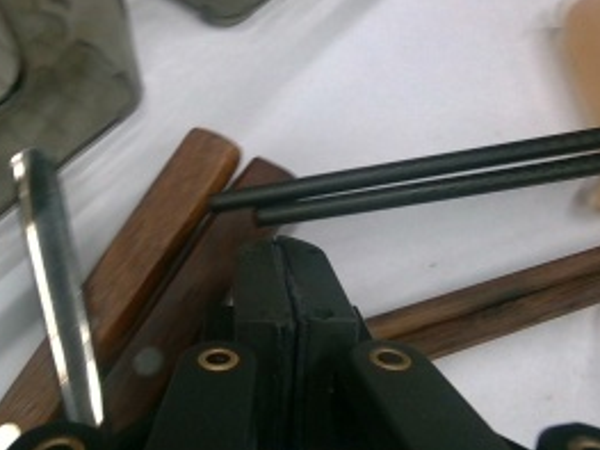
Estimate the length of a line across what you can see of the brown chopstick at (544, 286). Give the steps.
Real size ≈ 1.2 cm
Opposite edges: (538, 265), (554, 315)
Size in the image = √((554 - 538)² + (315 - 265)²) = 52 px
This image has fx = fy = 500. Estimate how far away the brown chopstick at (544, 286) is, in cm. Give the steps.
Distance from the camera = focal length · real size / size in the image = 500 · 1.2 / 52 = 11.5 cm
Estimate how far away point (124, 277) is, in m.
0.117
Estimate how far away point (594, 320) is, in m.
0.123
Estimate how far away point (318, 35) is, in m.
0.170
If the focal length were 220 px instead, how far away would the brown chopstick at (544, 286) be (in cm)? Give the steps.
Distance from the camera = focal length · real size / size in the image = 220 · 1.2 / 52 = 5.1 cm
